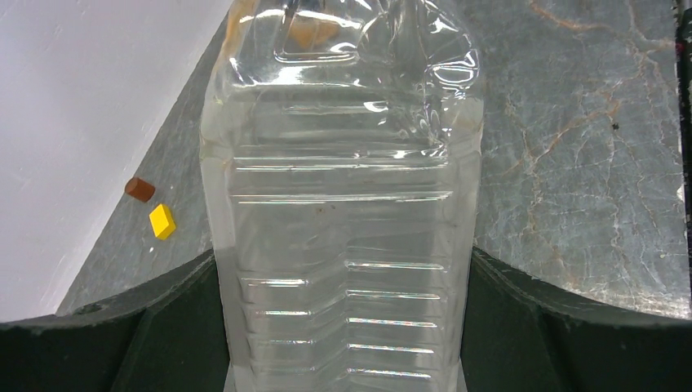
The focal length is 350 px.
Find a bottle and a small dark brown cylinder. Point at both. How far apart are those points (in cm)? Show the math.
Bottle: at (342, 114), depth ≈ 8.5 cm
Small dark brown cylinder: at (140, 189), depth ≈ 52.6 cm
Offset in the image plane ≈ 31.4 cm
Depth offset = 52.6 - 8.5 = 44.1 cm
Distance = sqrt(offset in the image plane^2 + depth offset^2) = sqrt(31.4^2 + 44.1^2) = 54.1 cm
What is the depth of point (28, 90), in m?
0.500
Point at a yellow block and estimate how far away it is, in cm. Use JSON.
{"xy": [159, 216], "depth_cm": 48.3}
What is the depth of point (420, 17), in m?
0.090
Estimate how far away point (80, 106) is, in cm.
55.2
